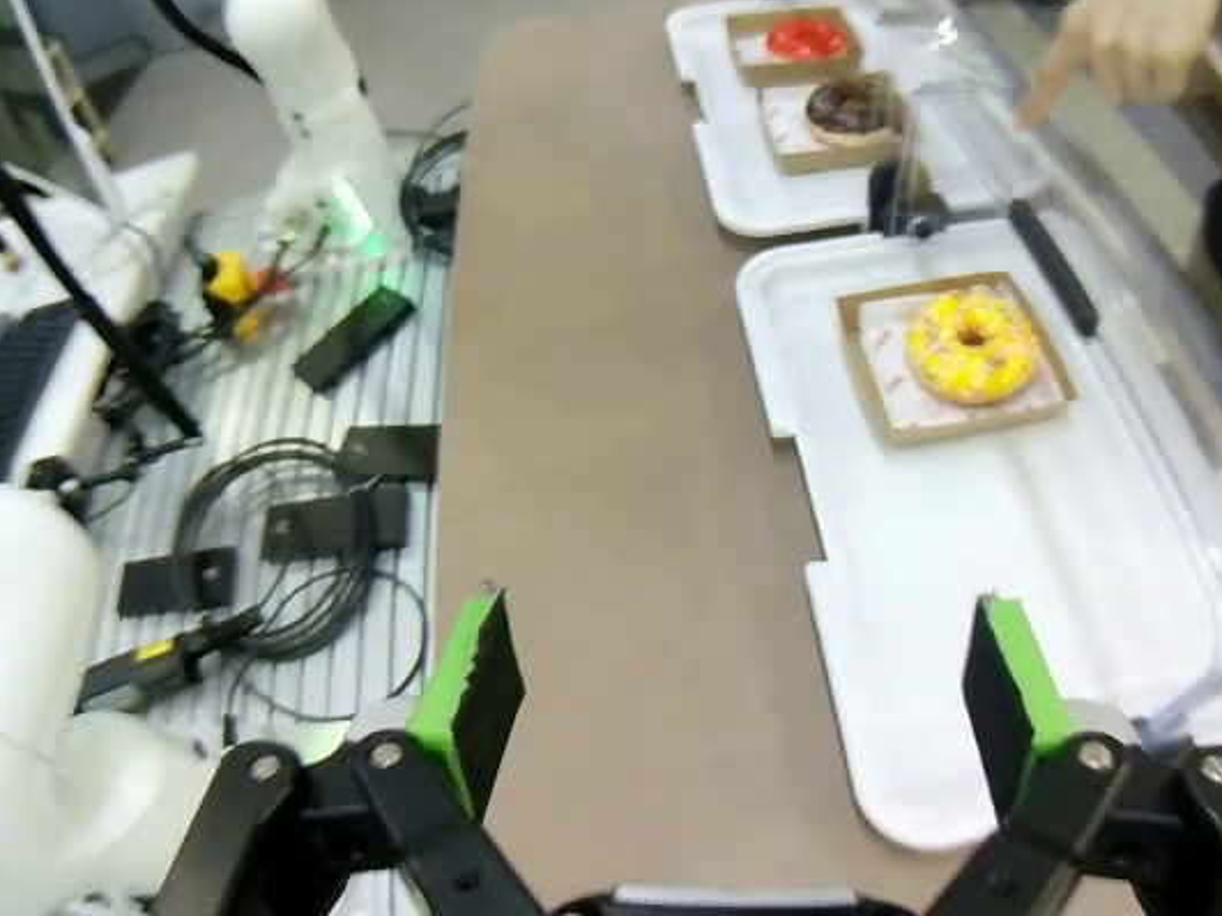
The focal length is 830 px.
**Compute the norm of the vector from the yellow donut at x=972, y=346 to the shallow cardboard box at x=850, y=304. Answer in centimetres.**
9.6 cm.

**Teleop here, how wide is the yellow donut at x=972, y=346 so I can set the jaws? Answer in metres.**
0.096 m.

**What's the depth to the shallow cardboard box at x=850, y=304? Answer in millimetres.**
614 mm.

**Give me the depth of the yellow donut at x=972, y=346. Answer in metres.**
0.587 m.

